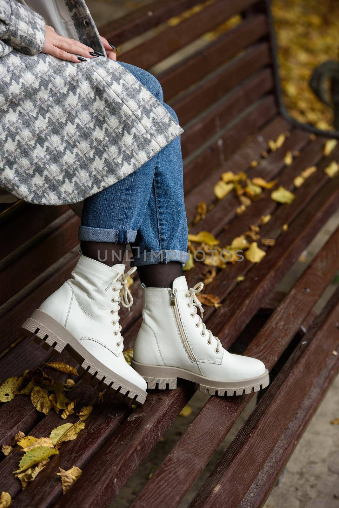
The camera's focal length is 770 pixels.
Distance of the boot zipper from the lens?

Roughly 1.56 m.

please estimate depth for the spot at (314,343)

Roughly 1.81 m.

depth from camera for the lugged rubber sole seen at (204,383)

Roughly 1.58 m.

